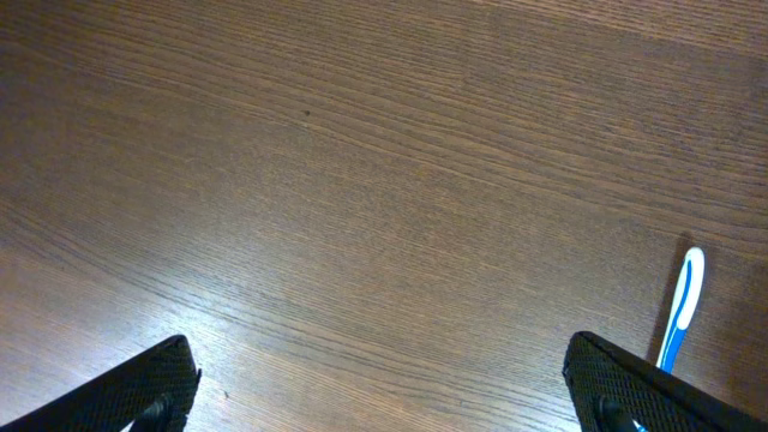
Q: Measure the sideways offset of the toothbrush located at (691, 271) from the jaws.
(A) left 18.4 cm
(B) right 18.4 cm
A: B
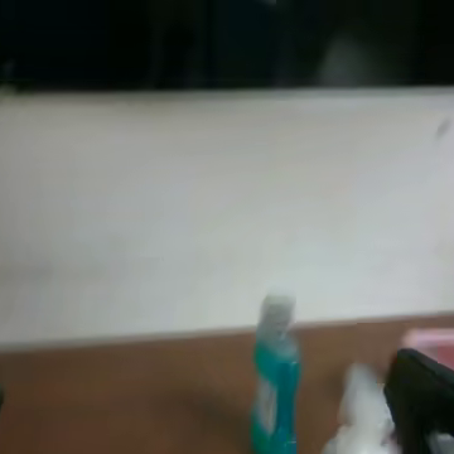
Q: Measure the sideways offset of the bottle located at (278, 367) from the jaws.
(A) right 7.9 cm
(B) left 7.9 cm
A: A
